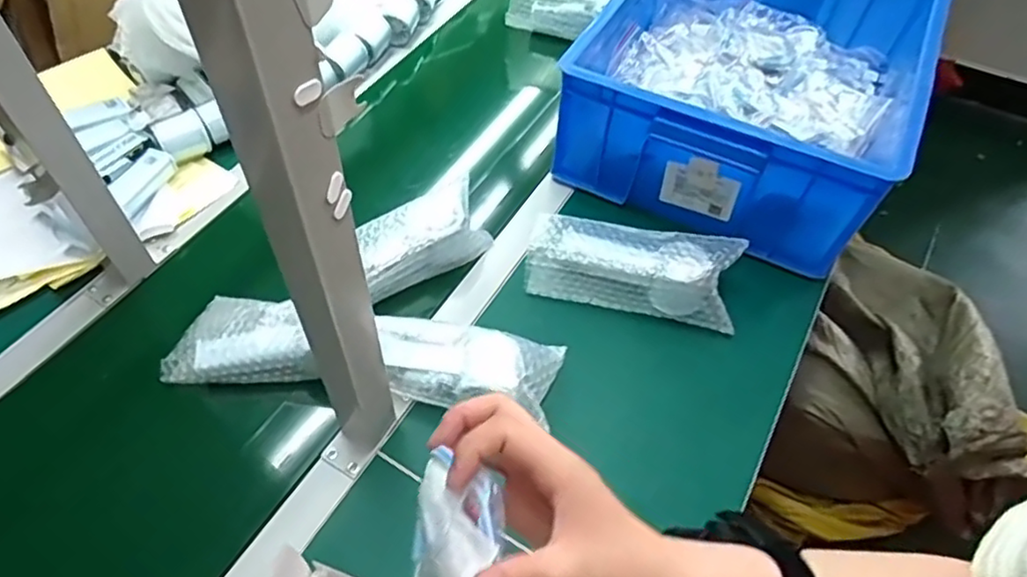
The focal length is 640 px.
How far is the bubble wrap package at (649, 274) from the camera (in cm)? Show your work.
Edges: (526, 254), (718, 284)
Physical size ≈ 20.5 cm
Size in pixels = √((718 - 526)² + (284 - 254)²) = 194 px
Distance from the camera = focal length × physical size / size in pixels = 640 × 20.5 / 194 = 67.6 cm
